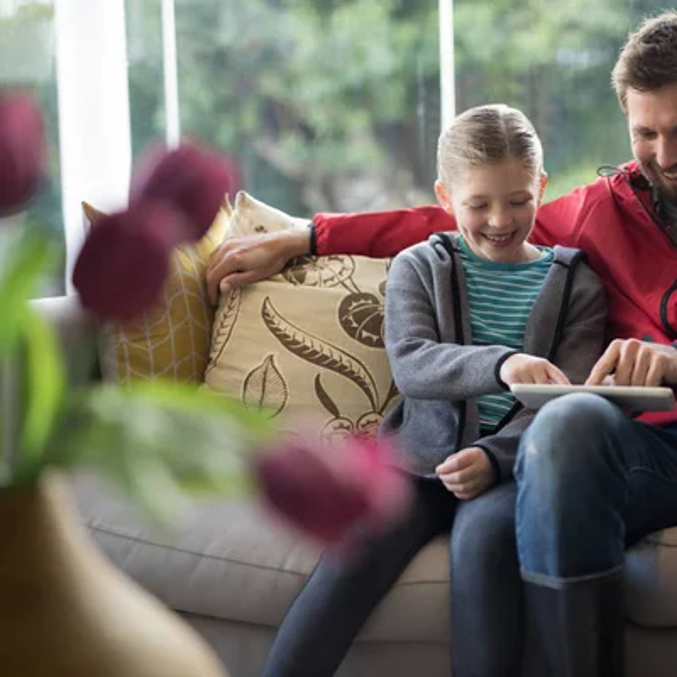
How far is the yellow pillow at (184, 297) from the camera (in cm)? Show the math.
Edge pixels: (227, 201), (198, 385)
Real size ~ 33.8 cm
Size in the image = sqrt((227 - 198)**2 + (385 - 201)**2) = 186 px
Focal length ~ 1260 px
Distance = focal length * real size / size in the image = 1260 * 33.8 / 186 = 229.0 cm
